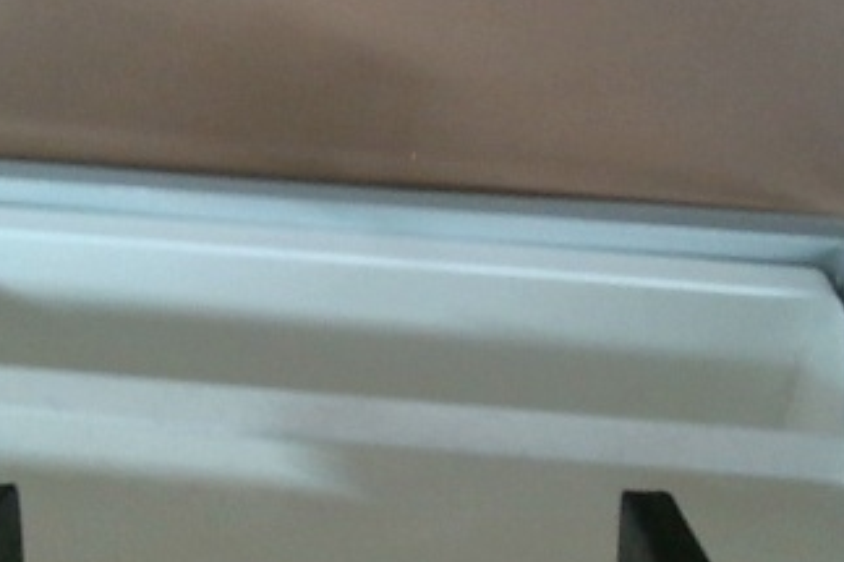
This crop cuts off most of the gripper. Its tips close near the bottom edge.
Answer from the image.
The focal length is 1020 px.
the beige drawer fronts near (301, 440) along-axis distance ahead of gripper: 3.0 centimetres
